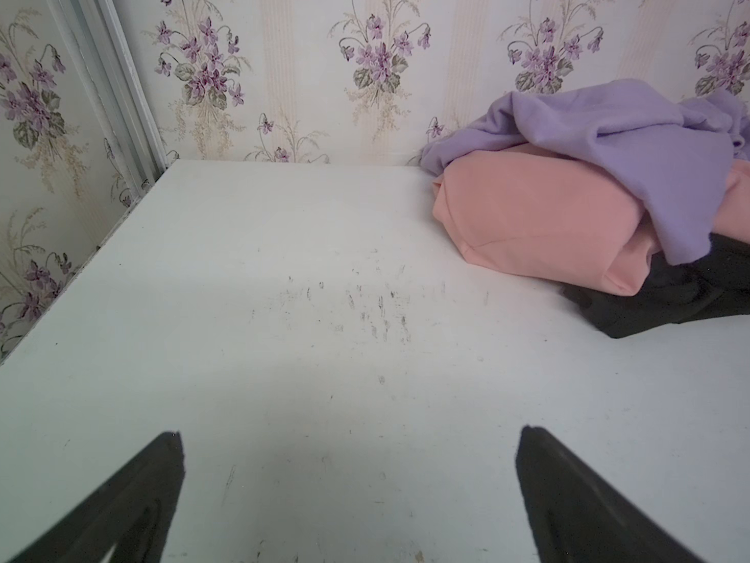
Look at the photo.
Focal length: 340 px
**Question:** Drag the lilac-purple garment located at 668,146 horizontally toward the nearest side edge of the frame. Which of its sides is at the back, left or right? Return JSON.
**Answer:** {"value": "left"}

**Question:** What sign is the lilac-purple garment located at 668,146's horizontal offset from centre if leftward counts as positive, positive or negative? Return JSON.
**Answer:** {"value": "negative"}

